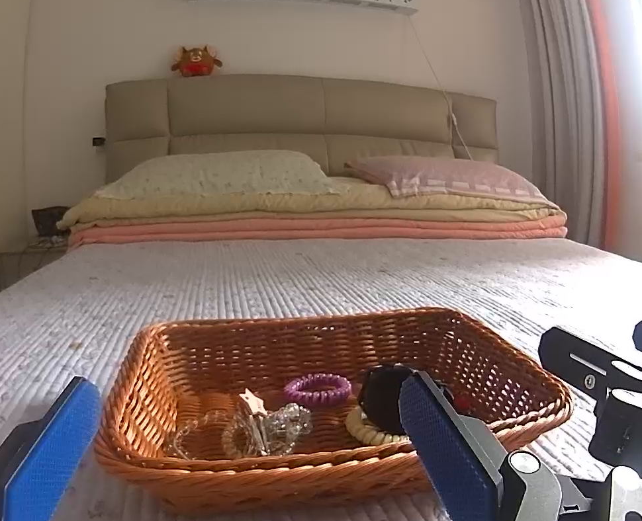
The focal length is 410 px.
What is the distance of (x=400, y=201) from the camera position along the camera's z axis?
1.24 m

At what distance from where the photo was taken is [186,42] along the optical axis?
5.426 feet

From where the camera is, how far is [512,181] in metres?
1.41

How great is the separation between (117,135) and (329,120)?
3.050 feet

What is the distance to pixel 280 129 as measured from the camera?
167.8 cm

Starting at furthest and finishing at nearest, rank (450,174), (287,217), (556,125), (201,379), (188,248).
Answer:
(556,125), (450,174), (287,217), (188,248), (201,379)

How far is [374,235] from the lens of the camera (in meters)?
1.21

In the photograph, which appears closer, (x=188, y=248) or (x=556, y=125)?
(x=188, y=248)

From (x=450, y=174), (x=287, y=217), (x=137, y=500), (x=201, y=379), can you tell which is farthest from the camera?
(x=450, y=174)

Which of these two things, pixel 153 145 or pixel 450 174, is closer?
pixel 450 174

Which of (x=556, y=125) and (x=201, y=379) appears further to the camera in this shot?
(x=556, y=125)

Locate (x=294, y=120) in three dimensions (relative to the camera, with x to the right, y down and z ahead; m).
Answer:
(-0.099, -0.602, 1.684)

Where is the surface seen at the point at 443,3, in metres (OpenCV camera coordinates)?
(0.743, -1.410, 1.872)

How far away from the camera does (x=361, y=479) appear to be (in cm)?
19.6

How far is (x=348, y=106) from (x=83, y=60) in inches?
50.92

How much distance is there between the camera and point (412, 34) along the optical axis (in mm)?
1869

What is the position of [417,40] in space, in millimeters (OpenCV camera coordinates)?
(550, -1146, 1881)

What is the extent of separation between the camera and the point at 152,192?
3.628 ft

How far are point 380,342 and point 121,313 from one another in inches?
14.36

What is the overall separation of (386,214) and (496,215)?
42.6 centimetres

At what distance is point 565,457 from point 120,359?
421 mm

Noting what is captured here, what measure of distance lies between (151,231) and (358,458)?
102.3 cm

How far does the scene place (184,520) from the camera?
187 millimetres
